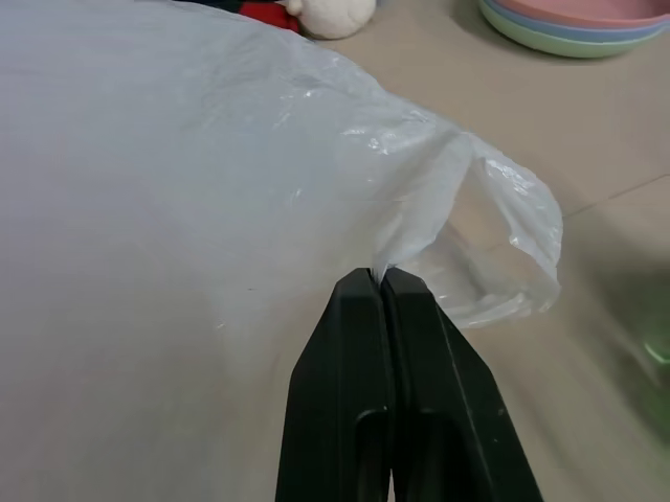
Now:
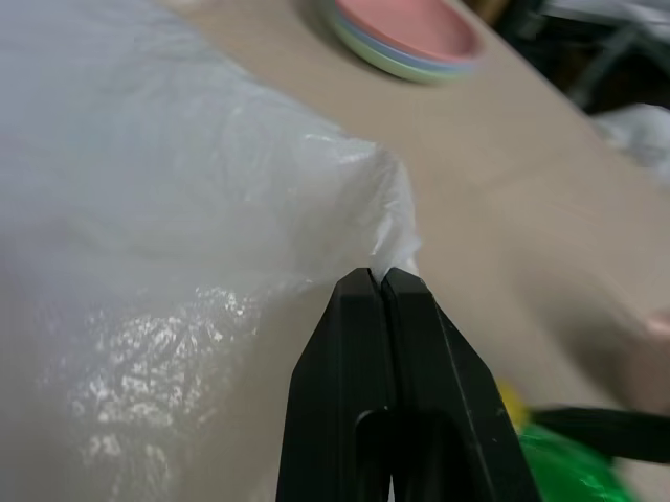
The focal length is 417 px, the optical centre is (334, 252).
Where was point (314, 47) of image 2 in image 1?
[469, 44]
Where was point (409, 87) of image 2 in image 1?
[580, 64]
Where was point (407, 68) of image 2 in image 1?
[577, 43]
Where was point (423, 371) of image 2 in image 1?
on the gripper
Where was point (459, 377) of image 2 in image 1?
on the gripper
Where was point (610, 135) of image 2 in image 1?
out of view
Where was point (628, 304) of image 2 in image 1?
out of view
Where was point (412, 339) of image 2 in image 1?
on the gripper
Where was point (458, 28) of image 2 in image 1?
out of view
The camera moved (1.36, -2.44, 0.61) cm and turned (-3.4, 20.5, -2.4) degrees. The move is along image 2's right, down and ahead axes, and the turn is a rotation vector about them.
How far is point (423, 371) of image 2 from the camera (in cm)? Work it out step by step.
Match in image 1: it moves with the camera, so can't triangulate
Estimated depth ~ 6.0 cm
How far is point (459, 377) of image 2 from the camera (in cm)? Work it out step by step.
Match in image 1: it moves with the camera, so can't triangulate
Estimated depth ~ 6.0 cm
